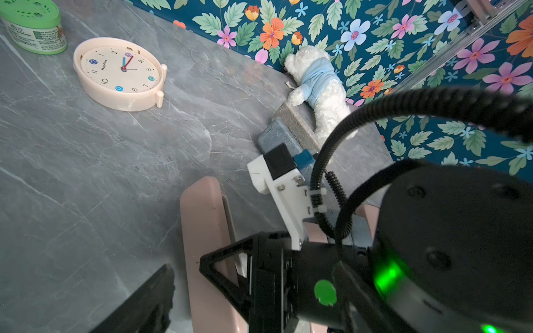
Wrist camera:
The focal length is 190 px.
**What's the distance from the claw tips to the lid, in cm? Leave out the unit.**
44.8

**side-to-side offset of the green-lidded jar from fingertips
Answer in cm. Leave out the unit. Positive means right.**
-32.3

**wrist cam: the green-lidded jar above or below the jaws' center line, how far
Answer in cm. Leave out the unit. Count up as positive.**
12.2

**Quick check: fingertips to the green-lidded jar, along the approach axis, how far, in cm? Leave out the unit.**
27.2

